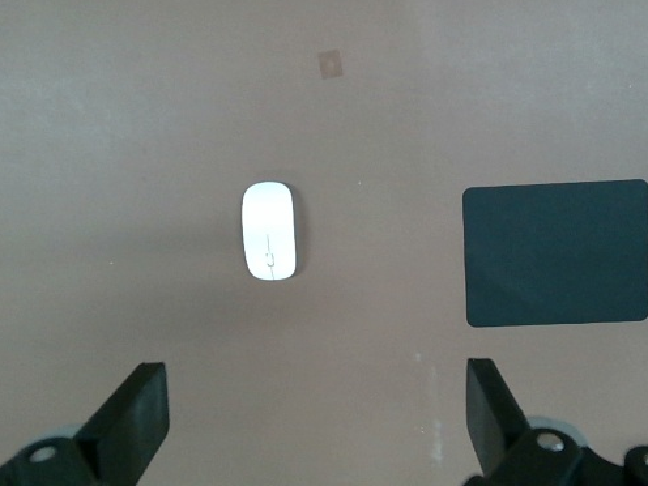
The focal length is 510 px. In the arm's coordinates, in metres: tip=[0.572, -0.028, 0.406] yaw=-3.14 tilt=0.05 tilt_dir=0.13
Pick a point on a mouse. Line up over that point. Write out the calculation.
Mouse: at (267, 199)
Where the gripper would land: (362, 197)
Error right in the picture ≈ -0.108 m
Error up in the picture ≈ 0.001 m
Picture right, in the arm's axes = (cos(yaw), sin(yaw)) = (cos(-3.14), sin(-3.14)) = (-1.000, -0.002)
Picture up, in the arm's axes = (-sin(yaw), cos(yaw)) = (0.002, -1.000)
Move = error right × picture right + error up × picture up = -0.108 × (-1.000, -0.002) + 0.001 × (0.002, -1.000) = (0.108, -0.001) m
Target = tip + move = (0.572, -0.028) + (0.108, -0.001) = (0.680, -0.029) m
Distance to move = √(0.108² + (-0.001)²) = 0.108 m
Lined up already (within 0.02 m)? 0.108 ≥ 0.02, so no
